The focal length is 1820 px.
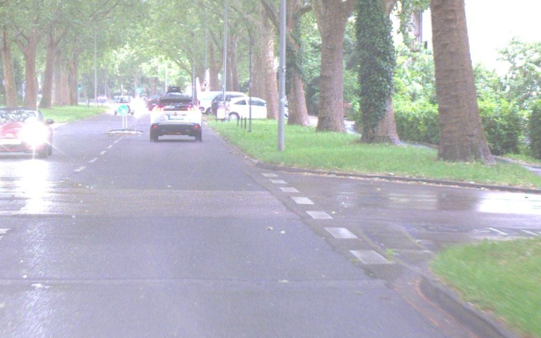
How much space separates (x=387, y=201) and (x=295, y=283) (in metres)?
9.84

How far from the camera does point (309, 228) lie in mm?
20336

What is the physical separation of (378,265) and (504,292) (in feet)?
12.8

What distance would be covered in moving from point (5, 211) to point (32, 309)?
954cm

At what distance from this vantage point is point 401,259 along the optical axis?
1689cm

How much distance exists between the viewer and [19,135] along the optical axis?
145 feet

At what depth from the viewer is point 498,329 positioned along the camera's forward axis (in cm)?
1142

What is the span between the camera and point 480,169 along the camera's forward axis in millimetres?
34919

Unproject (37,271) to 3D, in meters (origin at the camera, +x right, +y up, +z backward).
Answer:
(-1.93, -0.85, -15.04)

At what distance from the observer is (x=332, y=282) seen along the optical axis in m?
14.9

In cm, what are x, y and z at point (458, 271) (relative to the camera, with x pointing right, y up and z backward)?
(142, -77, -1379)

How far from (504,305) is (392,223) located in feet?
31.8

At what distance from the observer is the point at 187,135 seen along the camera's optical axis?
6131 cm

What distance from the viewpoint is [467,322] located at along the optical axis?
12201 millimetres

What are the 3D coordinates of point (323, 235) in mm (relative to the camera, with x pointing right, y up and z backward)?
(569, -714, -19581)

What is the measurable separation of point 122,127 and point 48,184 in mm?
45689

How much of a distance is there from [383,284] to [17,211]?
28.3 feet

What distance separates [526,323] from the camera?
35.9ft
